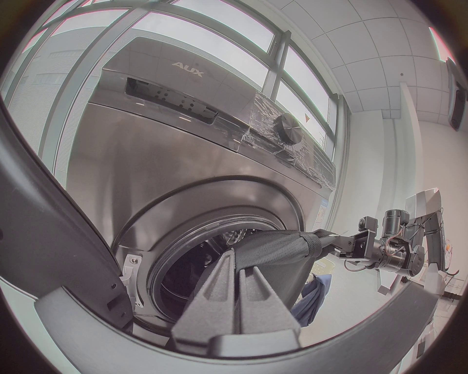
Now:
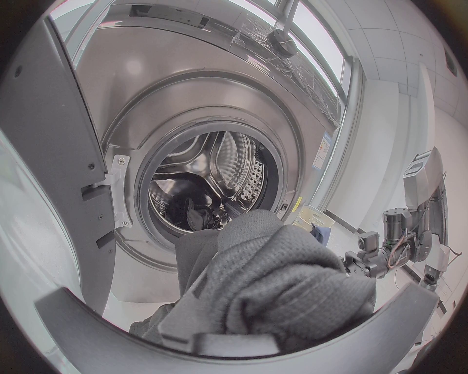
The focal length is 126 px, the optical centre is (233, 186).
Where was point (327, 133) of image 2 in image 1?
[324, 199]
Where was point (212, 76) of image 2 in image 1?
[221, 179]
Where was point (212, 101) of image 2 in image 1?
[222, 204]
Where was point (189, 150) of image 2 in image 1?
hidden
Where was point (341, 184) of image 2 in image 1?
[338, 220]
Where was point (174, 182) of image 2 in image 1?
hidden
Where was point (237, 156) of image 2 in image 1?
hidden
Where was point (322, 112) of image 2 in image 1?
[320, 185]
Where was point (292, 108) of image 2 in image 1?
[294, 193]
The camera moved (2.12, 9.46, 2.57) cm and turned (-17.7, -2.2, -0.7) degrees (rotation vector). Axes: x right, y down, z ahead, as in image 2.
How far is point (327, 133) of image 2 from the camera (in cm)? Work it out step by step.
Same point in image 1: (324, 199)
Lens distortion: too large to triangulate
Depth by eye ≈ 28.9 cm
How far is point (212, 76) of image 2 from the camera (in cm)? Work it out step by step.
Same point in image 1: (221, 179)
Lens distortion: too large to triangulate
Depth by eye ≈ 14.4 cm
